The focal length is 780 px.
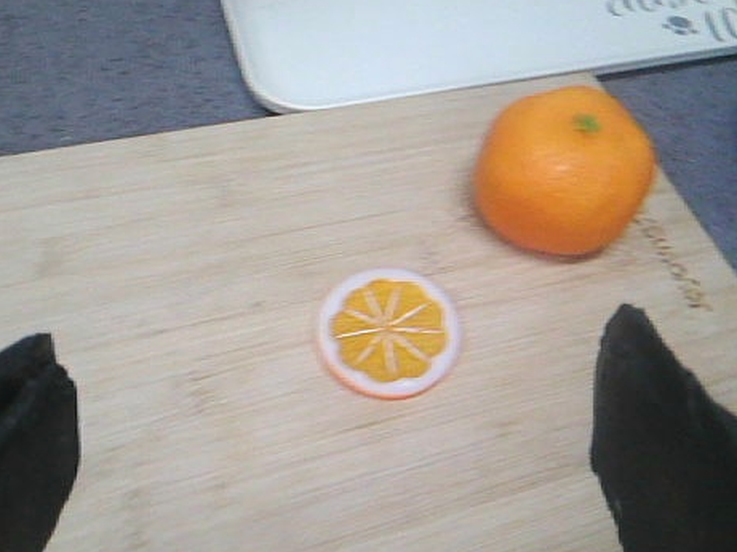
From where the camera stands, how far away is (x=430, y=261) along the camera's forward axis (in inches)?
13.36

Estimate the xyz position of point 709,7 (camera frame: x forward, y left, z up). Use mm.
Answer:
(494, -216, 170)

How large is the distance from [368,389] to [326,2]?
0.268 m

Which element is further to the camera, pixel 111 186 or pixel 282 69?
pixel 282 69

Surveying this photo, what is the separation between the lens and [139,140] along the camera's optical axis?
14.25 inches

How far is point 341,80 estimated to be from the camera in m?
0.422

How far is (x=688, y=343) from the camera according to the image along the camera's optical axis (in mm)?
325

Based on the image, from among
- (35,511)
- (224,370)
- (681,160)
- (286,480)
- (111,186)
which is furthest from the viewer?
(681,160)

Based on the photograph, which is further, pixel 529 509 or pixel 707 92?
pixel 707 92

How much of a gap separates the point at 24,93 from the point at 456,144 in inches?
8.69

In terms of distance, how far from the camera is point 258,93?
396 mm

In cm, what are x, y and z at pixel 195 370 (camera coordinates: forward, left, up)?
(29.7, 6.5, -3.5)

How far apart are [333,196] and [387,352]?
8.6cm

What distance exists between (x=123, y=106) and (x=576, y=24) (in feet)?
0.886

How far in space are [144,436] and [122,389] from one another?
21 millimetres

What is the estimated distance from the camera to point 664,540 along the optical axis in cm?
9.0

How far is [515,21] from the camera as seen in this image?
18.43 inches

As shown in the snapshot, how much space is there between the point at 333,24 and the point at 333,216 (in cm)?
15.9

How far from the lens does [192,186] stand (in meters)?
0.350

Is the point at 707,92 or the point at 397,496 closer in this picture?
the point at 397,496

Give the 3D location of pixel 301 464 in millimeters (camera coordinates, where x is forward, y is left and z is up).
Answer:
(280, 24, -66)

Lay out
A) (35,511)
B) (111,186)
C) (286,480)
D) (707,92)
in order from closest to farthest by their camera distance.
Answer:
(35,511) → (286,480) → (111,186) → (707,92)

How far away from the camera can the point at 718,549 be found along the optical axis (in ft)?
0.262
